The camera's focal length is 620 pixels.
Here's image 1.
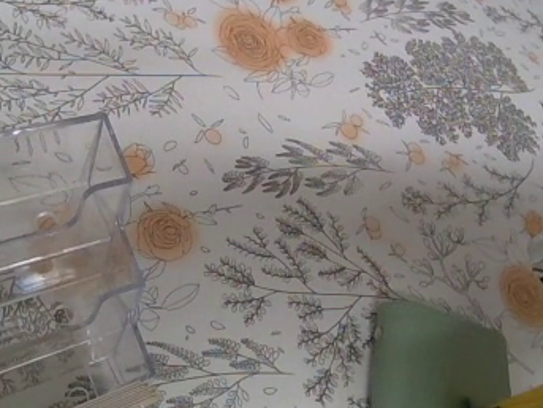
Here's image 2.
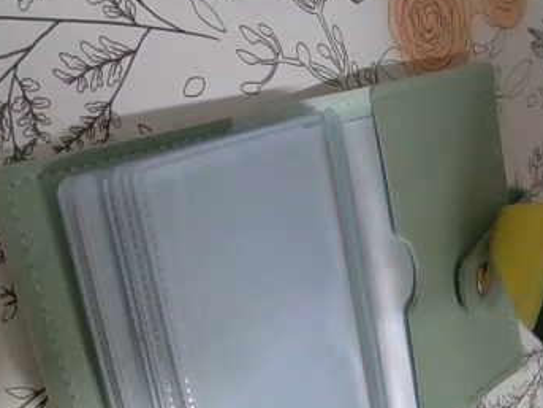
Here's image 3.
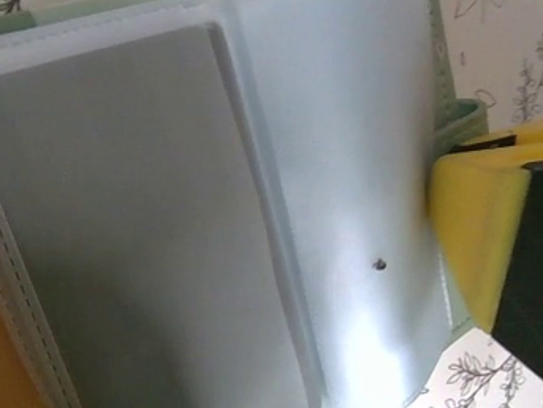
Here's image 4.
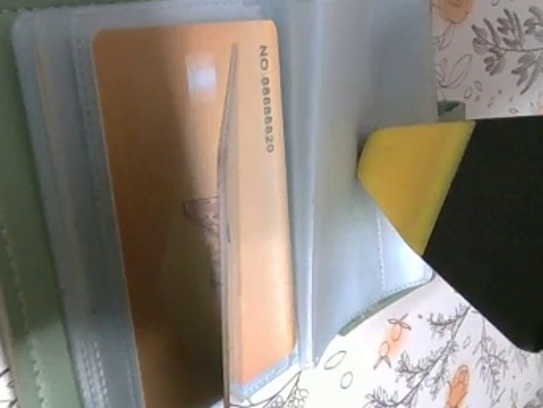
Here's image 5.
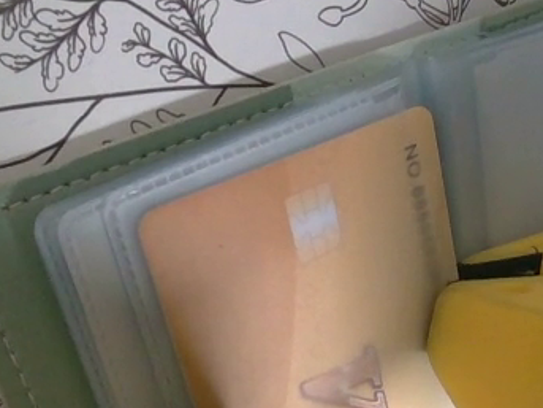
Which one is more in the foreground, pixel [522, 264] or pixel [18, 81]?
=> Of pixel [522, 264] and pixel [18, 81], the shallower in depth is pixel [18, 81].
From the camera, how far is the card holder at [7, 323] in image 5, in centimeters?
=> Seen from the camera, the card holder at [7, 323] in image 5 lies at a depth of 8.2 centimetres.
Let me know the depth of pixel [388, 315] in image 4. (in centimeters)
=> The camera is separated from pixel [388, 315] in image 4 by 22.0 centimetres.
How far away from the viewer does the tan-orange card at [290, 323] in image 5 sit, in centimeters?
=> The tan-orange card at [290, 323] in image 5 appears at a camera distance of 9.7 centimetres.
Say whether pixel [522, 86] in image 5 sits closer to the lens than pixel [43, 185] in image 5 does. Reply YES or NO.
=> NO
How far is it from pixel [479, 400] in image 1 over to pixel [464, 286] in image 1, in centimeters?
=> The Euclidean distance from pixel [479, 400] in image 1 to pixel [464, 286] in image 1 measures 7.0 centimetres.
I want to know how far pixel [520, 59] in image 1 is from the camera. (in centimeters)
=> The camera is separated from pixel [520, 59] in image 1 by 49.2 centimetres.
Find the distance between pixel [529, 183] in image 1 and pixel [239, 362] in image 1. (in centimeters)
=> Going straight from pixel [529, 183] in image 1 to pixel [239, 362] in image 1 covers 25.5 centimetres.
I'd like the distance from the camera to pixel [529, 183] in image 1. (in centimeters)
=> From the lens, pixel [529, 183] in image 1 is about 42.5 centimetres away.
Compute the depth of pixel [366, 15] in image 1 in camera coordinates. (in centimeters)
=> Pixel [366, 15] in image 1 appears at a camera distance of 43.1 centimetres.
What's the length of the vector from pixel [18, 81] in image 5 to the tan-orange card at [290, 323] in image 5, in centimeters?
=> In the real scene, pixel [18, 81] in image 5 and the tan-orange card at [290, 323] in image 5 are separated by 5.4 centimetres, point to point.
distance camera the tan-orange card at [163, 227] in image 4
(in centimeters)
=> The range from the camera to the tan-orange card at [163, 227] in image 4 is 12.5 centimetres.
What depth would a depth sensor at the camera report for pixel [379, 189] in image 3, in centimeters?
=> The z-distance from the camera to pixel [379, 189] in image 3 is 13.5 centimetres.
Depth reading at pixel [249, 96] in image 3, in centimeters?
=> Relative to the camera, pixel [249, 96] in image 3 sits at a depth of 12.4 centimetres.
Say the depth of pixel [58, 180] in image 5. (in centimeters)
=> The distance from the camera to pixel [58, 180] in image 5 is 8.5 centimetres.
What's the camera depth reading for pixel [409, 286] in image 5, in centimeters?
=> Along the camera's viewing axis, pixel [409, 286] in image 5 is 10.8 centimetres out.
